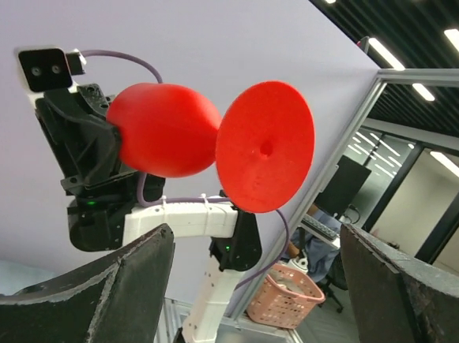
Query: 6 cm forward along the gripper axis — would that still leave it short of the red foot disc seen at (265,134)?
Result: no
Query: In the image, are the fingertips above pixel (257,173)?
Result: no
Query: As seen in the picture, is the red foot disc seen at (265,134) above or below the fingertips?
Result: above
